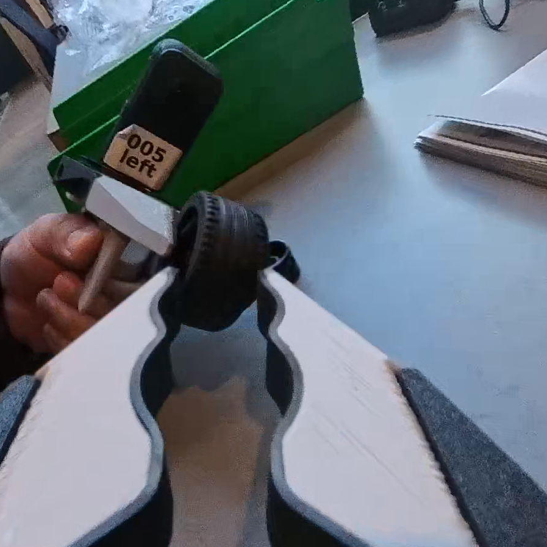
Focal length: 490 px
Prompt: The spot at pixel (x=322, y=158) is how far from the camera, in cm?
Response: About 42.5 centimeters.

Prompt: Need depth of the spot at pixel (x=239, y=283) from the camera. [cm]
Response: About 14.5 centimeters.

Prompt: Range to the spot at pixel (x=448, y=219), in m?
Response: About 0.306 meters.

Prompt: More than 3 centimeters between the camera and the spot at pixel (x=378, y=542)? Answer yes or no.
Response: Yes.

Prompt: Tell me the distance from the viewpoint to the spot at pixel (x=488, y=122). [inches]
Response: About 12.3 inches.

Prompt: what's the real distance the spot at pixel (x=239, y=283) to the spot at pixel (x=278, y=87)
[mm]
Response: About 330 millimeters.

